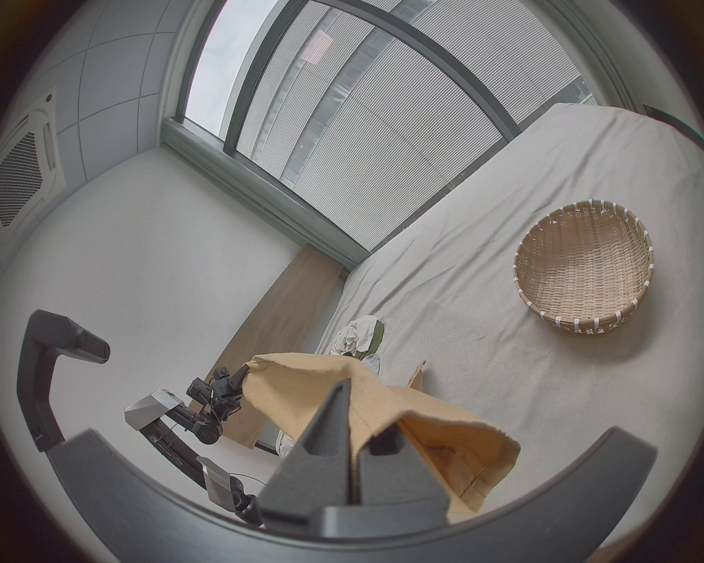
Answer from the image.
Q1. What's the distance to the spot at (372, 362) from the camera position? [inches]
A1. 25.3 inches

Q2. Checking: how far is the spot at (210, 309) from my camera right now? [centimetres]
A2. 103.9 centimetres

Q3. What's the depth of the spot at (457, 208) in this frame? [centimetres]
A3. 82.4 centimetres

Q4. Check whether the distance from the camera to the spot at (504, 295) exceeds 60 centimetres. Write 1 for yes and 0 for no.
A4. 0

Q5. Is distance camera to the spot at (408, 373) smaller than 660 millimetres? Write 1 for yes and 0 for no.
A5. 1

